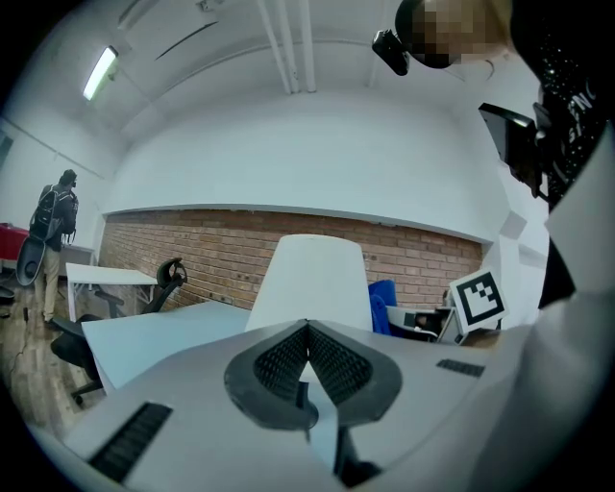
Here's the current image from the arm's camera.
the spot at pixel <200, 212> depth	42.8in.
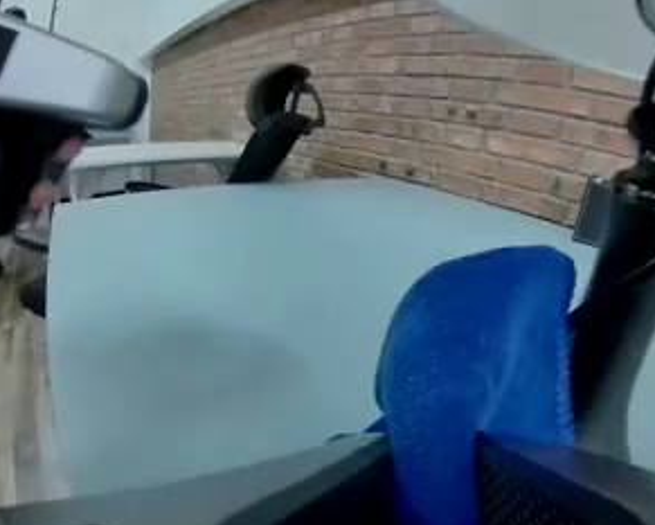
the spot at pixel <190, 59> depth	92.0in.
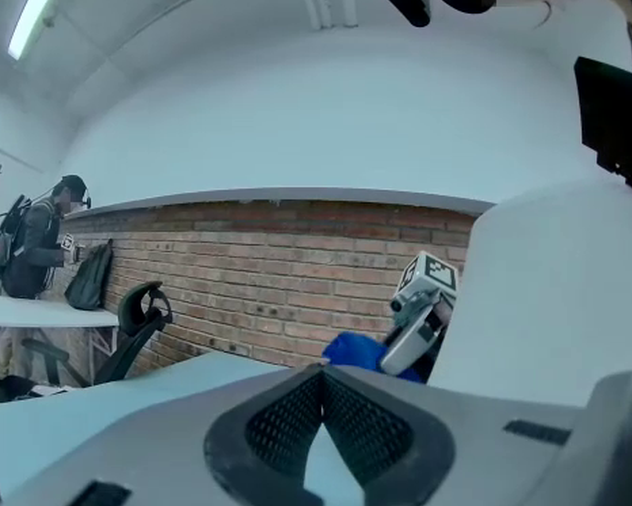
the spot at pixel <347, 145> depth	30.1in.
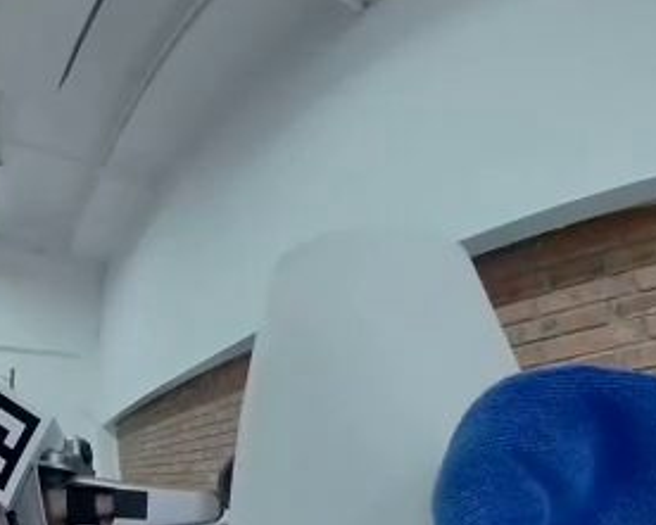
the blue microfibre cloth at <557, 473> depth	2.9in.
